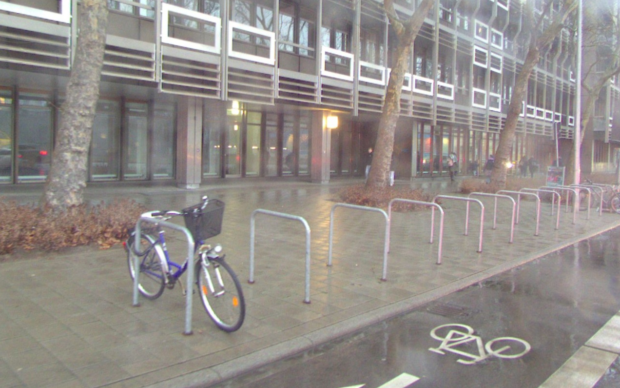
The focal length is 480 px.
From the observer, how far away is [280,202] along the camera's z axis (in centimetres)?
1331

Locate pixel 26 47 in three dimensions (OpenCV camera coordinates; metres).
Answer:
(-6.62, -3.29, 10.35)

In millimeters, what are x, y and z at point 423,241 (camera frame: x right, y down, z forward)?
(1959, 789, 8979)

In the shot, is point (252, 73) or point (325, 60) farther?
point (325, 60)

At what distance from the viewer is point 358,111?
2338 centimetres

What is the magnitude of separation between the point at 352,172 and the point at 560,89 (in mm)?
25166

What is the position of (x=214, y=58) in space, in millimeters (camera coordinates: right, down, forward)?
(-2981, -4087, 14710)

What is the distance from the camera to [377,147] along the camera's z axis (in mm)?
15380

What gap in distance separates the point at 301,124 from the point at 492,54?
13.5 metres

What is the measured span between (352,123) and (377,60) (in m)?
4.70

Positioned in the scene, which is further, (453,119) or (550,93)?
(550,93)

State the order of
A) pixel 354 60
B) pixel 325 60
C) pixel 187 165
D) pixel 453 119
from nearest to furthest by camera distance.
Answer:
1. pixel 187 165
2. pixel 325 60
3. pixel 354 60
4. pixel 453 119

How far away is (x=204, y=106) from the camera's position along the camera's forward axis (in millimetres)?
19646

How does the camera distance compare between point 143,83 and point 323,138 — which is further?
point 323,138

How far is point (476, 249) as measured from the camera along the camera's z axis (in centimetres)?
862

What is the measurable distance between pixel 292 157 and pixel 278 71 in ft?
37.1

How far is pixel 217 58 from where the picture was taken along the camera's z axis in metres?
14.9

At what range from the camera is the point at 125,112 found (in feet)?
55.4

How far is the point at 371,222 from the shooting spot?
35.2 ft

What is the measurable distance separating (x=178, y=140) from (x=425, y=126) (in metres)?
16.7

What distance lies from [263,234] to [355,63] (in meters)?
13.8

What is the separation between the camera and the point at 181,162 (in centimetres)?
1620

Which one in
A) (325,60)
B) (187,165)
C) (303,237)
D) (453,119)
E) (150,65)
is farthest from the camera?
(453,119)
